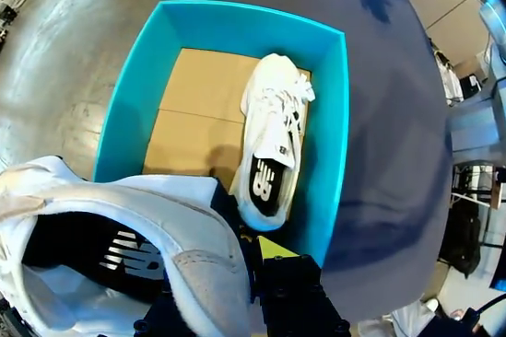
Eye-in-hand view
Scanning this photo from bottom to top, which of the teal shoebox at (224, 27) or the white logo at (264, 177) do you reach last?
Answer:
the teal shoebox
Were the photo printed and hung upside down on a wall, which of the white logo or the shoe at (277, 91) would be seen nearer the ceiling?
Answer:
the white logo
